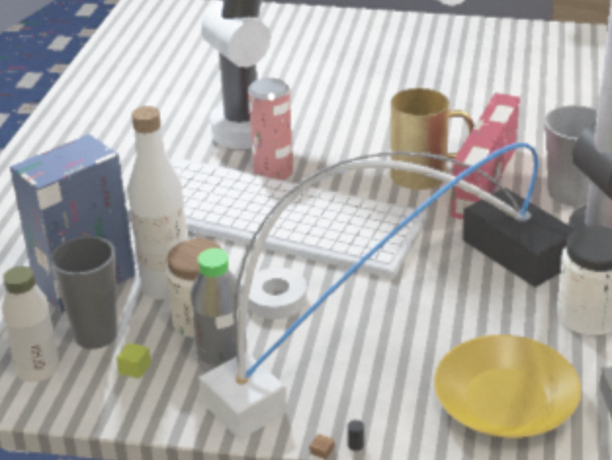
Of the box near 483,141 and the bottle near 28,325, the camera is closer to the bottle.
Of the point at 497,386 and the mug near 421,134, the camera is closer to the point at 497,386.
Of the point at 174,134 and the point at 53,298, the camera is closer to the point at 53,298.
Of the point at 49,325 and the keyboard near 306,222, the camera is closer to the point at 49,325.
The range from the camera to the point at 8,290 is one hundred twenty-one centimetres.
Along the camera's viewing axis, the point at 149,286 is one hundred thirty-six centimetres out.
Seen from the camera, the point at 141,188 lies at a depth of one hundred twenty-nine centimetres.
